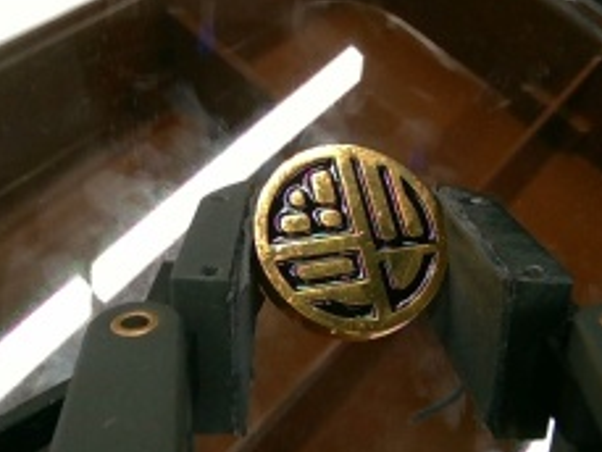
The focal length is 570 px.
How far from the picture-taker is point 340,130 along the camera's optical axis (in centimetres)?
24.4

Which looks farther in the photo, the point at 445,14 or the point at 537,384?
the point at 445,14

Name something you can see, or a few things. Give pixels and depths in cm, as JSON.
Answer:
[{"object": "gold knob", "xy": [348, 240], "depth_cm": 9.4}]

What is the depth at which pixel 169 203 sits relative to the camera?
0.706 ft

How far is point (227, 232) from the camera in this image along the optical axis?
0.272 ft

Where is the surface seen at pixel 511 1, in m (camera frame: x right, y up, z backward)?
(0.087, 0.093, -0.232)

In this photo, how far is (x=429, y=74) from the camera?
266 mm

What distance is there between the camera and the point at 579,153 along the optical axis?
0.252m

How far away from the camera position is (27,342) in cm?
18.3

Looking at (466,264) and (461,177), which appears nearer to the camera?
(466,264)

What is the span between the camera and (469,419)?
0.657 feet

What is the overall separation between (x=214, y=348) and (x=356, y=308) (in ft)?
0.085

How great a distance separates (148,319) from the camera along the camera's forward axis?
0.069 metres

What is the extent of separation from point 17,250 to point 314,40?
157mm

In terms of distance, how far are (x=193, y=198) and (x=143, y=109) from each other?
46mm

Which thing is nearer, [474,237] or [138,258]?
[474,237]

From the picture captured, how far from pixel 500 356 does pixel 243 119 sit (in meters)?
0.176

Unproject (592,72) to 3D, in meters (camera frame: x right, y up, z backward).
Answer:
(0.116, 0.061, -0.224)
